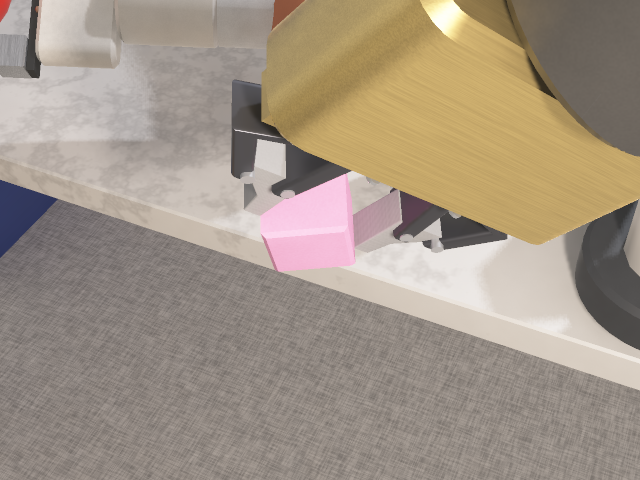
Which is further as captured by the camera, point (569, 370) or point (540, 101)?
point (569, 370)

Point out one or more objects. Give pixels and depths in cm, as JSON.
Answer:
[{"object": "block", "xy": [311, 228], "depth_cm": 28.9}]

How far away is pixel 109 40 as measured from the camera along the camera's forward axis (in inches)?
24.99

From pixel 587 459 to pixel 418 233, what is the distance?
54.65 inches

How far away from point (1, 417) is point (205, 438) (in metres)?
0.382

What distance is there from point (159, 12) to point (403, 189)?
424 millimetres

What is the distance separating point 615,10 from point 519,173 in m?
0.067

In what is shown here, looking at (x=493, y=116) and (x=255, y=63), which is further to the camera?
(x=255, y=63)

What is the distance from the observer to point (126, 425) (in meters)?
1.629

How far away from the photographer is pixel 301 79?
0.730ft

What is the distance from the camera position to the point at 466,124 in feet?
0.741

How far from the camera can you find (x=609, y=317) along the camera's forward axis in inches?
23.00

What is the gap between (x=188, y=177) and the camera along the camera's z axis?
716 millimetres

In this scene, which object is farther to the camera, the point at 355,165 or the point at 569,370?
the point at 569,370

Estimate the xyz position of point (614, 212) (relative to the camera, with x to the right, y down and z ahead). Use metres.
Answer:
(0.206, -0.019, 0.628)

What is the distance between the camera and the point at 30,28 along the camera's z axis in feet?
2.096

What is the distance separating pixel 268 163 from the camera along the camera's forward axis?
270 mm

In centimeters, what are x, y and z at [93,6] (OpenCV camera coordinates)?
(-16.1, -16.6, 63.9)
